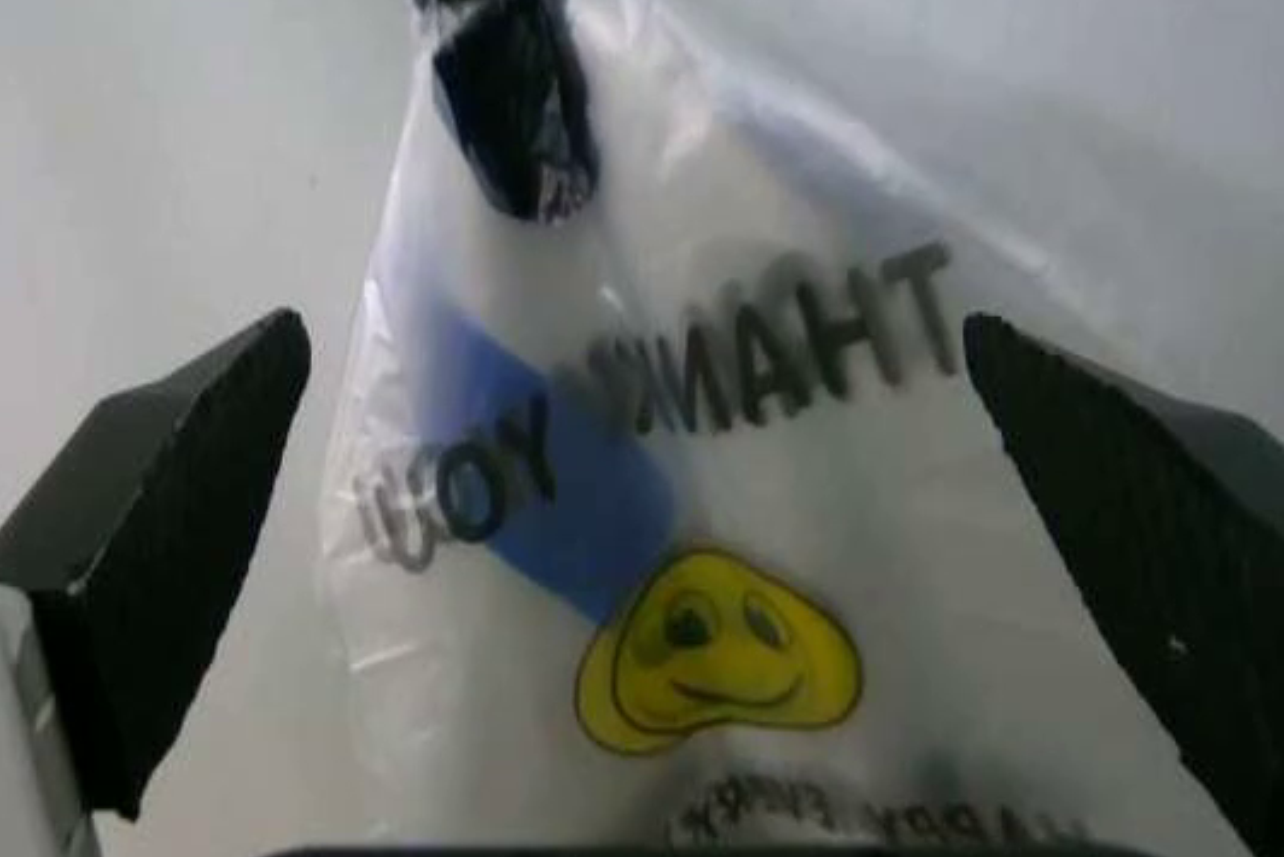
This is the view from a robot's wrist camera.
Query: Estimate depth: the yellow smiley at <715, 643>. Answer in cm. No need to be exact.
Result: 30 centimeters, roughly.
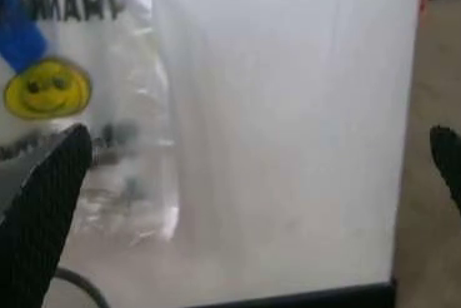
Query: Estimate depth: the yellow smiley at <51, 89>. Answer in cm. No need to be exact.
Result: 53 centimeters, roughly.
